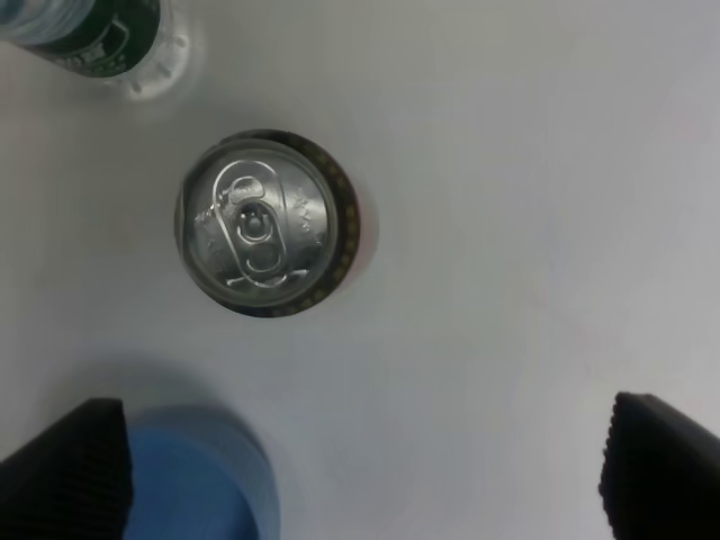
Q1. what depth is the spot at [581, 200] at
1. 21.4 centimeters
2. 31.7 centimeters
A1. 2

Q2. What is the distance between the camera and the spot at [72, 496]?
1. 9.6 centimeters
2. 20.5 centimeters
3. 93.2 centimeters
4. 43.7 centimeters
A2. 1

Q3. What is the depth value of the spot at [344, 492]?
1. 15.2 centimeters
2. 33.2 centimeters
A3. 2

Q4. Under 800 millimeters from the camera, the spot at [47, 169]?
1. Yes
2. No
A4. 1

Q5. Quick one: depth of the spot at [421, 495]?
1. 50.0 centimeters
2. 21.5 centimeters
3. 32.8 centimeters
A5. 3

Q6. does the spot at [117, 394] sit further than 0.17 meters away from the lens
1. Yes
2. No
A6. 1

